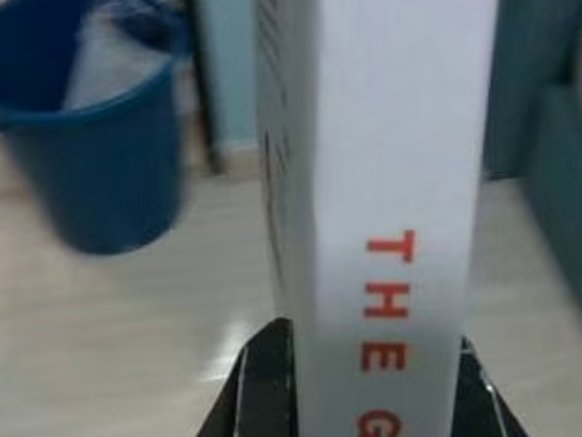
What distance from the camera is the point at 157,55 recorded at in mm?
1010

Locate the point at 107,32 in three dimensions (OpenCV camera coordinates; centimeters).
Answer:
(-24.7, -24.8, 105.0)

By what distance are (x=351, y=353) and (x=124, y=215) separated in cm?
98.6

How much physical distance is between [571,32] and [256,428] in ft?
3.275

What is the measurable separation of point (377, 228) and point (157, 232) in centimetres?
104.6

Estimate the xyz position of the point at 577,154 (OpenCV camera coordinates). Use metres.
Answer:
(0.346, -0.076, 0.932)

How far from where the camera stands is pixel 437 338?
6.2 centimetres

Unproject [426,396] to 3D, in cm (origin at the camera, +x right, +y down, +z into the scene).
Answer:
(1.1, 1.5, 6.3)

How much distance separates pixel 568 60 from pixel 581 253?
24.7 cm

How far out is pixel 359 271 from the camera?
0.200ft

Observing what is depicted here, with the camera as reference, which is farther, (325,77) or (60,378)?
(60,378)

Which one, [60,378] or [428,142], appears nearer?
[428,142]

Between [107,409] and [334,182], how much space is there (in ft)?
2.890

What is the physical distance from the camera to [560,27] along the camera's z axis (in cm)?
96.7

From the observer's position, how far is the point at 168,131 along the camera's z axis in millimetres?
985

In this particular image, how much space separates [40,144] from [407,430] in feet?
2.943

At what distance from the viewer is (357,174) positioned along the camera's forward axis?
0.197 feet

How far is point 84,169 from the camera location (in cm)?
93.7

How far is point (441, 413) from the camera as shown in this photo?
0.063m

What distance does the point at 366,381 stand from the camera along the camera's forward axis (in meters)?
0.062
